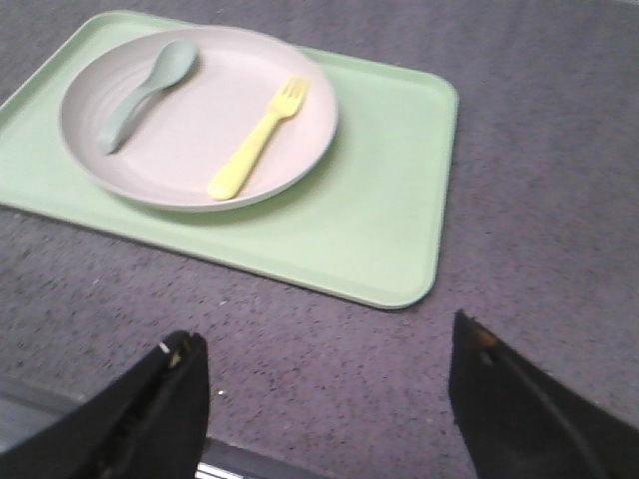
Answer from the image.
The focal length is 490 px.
how far r the fingers from the tray at (389, 200) Answer: 287 mm from the fingertips.
